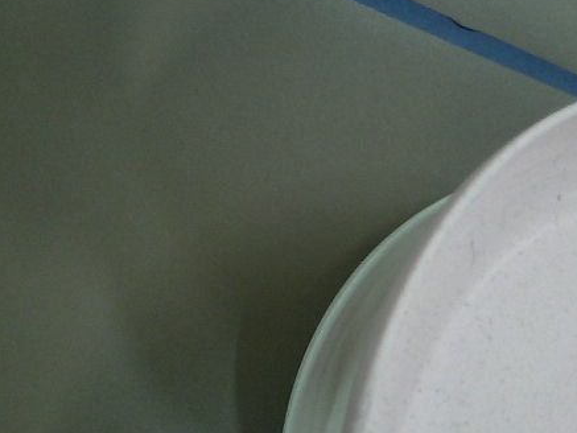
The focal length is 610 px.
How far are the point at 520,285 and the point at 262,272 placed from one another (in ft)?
0.306

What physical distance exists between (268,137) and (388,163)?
5.2cm

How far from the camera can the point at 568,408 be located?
0.662 feet

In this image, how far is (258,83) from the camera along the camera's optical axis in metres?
0.231

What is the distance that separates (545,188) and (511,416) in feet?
0.239

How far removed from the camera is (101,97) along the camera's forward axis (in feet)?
0.700

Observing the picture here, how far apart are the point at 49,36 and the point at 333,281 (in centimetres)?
13.7

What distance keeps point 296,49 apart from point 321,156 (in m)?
0.042

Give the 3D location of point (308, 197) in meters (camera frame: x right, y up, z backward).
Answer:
(0.008, 0.008, -0.240)

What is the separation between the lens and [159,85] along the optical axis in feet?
0.721

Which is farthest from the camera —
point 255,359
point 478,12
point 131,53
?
point 478,12

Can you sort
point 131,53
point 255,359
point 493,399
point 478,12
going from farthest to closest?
point 478,12 → point 255,359 → point 131,53 → point 493,399

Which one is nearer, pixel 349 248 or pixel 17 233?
pixel 17 233

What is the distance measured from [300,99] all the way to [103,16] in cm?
7.7

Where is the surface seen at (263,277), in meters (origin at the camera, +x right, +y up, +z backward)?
(-0.010, -0.024, -0.237)

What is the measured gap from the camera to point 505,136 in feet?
0.880

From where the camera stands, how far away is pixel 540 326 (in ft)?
0.656

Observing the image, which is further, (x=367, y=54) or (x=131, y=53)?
(x=367, y=54)

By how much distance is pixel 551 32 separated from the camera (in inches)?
10.76

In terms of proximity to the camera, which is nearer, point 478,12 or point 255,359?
point 255,359

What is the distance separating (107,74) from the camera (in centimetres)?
21.4

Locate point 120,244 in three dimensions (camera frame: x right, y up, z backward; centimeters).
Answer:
(-5.9, -1.0, -21.8)

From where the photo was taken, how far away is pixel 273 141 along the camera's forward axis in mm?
235
